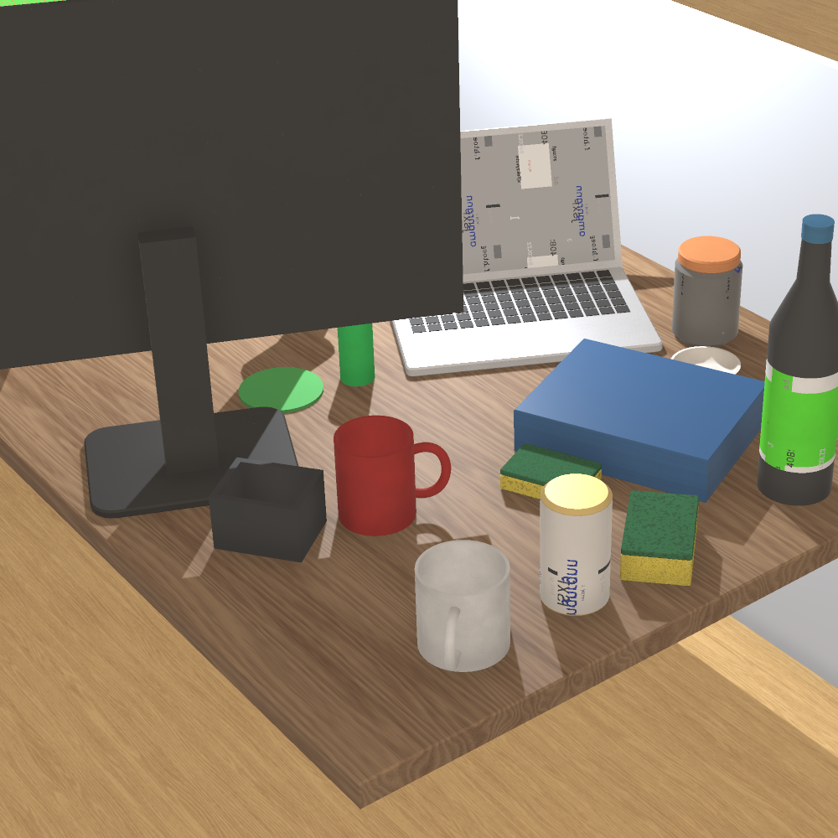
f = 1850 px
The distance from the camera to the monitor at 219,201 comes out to 183 cm.
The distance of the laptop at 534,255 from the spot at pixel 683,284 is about 24 cm.
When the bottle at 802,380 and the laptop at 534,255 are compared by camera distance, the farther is the laptop.
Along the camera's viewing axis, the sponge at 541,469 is 191 cm out.
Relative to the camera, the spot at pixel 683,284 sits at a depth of 213 cm.
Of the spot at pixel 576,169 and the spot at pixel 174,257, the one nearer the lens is the spot at pixel 174,257.
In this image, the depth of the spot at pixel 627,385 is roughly 199 cm.
